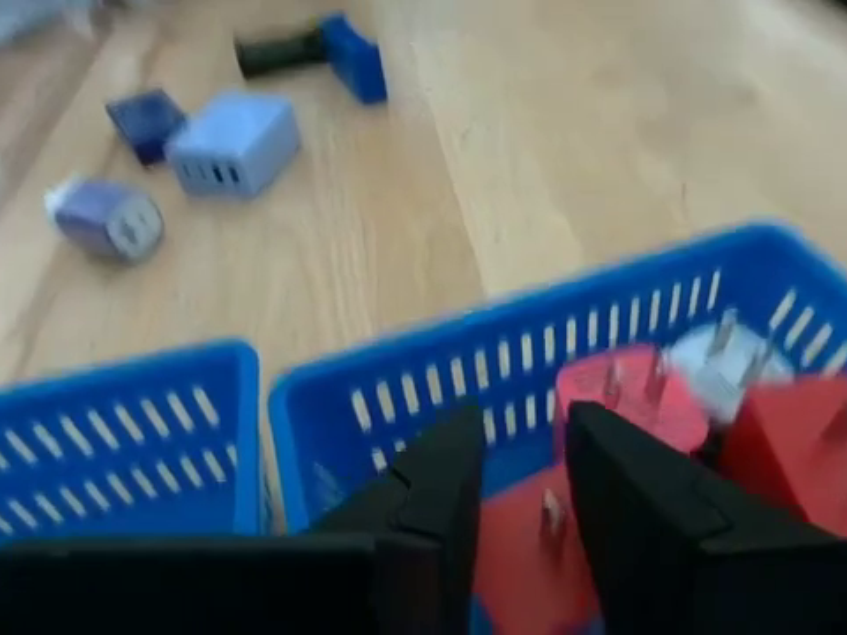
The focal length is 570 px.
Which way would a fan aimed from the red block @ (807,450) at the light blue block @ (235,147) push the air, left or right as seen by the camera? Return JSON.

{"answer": "left"}

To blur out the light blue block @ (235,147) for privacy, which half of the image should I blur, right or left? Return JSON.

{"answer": "left"}

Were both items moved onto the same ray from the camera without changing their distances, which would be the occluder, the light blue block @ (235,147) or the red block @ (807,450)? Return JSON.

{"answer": "the red block"}

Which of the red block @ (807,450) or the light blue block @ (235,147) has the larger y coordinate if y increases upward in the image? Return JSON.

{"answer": "the light blue block"}

